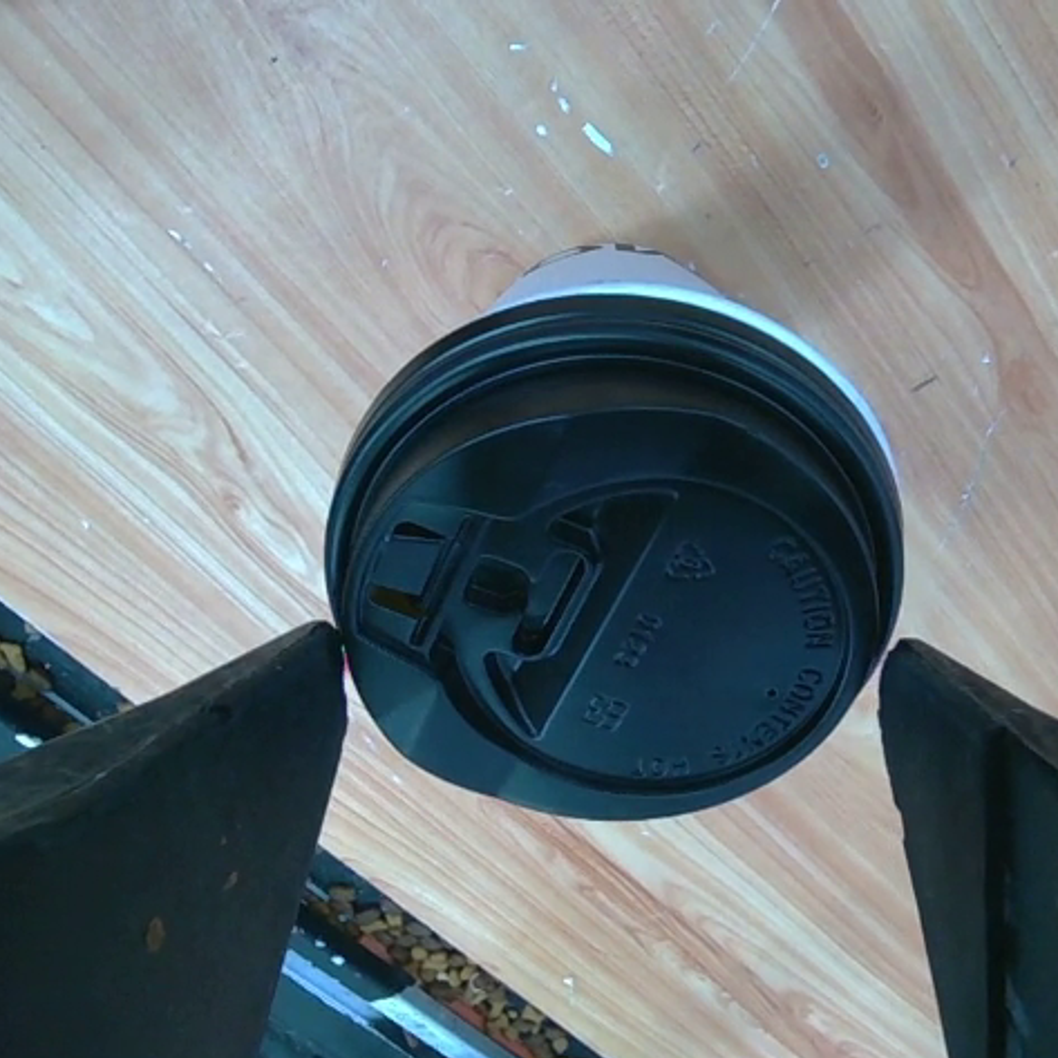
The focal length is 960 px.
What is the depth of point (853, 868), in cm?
33.7
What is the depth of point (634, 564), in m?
0.134
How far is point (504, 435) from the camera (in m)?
0.120
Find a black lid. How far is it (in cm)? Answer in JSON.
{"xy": [613, 520], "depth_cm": 12.9}
